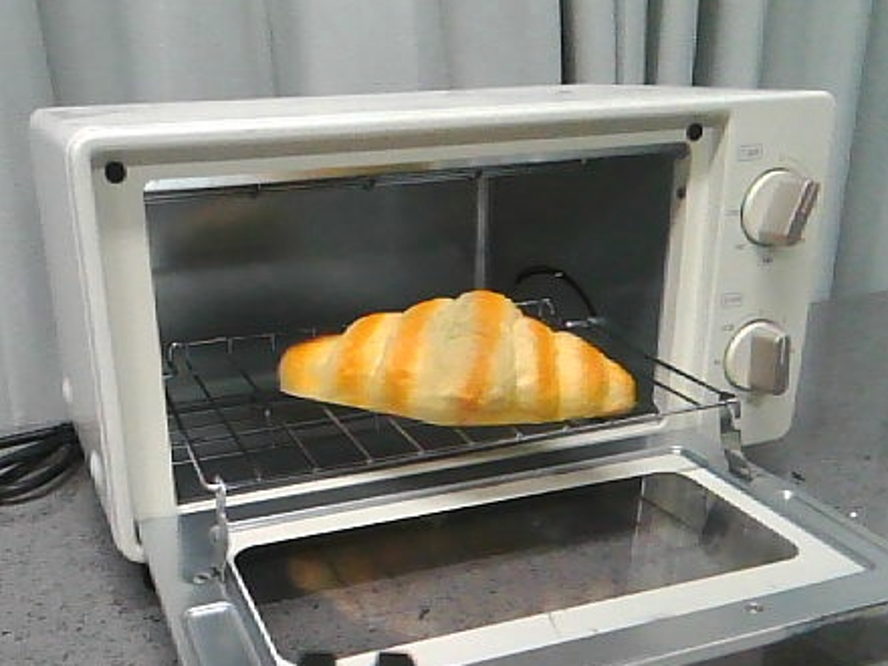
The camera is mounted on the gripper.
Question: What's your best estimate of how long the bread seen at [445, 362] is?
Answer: approx. 0.143m

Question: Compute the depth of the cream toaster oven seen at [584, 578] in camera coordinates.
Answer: approx. 0.444m

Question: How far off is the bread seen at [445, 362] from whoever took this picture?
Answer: approx. 0.410m

